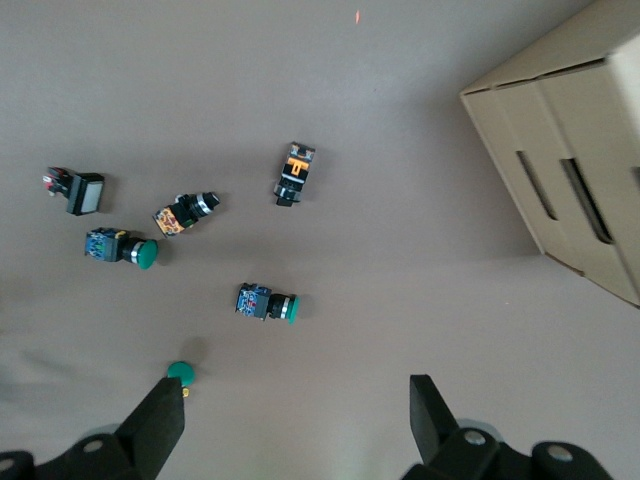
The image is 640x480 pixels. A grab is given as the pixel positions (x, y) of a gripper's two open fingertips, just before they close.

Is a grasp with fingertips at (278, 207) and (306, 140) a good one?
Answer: Yes

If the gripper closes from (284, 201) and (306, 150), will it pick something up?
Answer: No

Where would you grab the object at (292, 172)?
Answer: [[275, 169], [314, 182]]

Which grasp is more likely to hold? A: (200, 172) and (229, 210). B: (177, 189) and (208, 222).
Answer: B

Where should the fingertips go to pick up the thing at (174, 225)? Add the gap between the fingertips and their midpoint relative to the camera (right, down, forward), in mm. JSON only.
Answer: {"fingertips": [[175, 188], [202, 227]], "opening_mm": 58, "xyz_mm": [-167, -42, 485]}

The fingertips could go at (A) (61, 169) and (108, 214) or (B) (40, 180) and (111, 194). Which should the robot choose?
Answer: B

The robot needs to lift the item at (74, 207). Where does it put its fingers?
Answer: [[75, 166], [76, 217]]

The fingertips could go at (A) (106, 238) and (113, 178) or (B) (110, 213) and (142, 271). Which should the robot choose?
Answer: B

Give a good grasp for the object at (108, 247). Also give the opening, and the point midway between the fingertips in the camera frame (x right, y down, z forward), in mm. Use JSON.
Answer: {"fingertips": [[124, 265], [127, 223]], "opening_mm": 58, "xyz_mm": [-253, 4, 497]}

